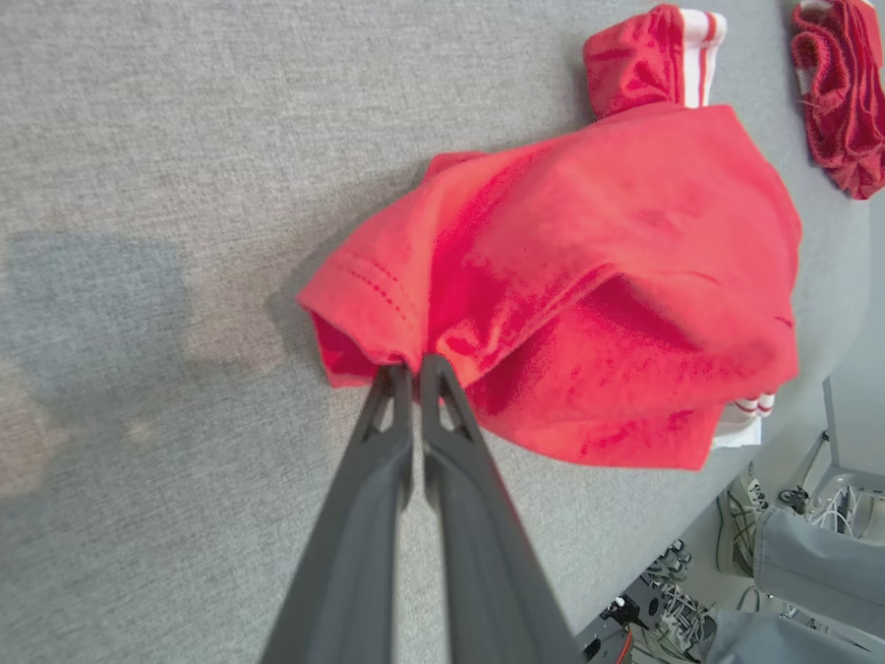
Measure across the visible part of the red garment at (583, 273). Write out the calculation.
True span ≈ 11.0 cm
Edge pixels: (492, 154), (711, 441)
Apparent span = sqrt((711 - 492)^2 + (441 - 154)^2) = 361 px
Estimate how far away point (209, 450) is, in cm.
14.1
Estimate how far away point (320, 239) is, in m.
0.16
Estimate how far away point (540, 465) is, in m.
0.22
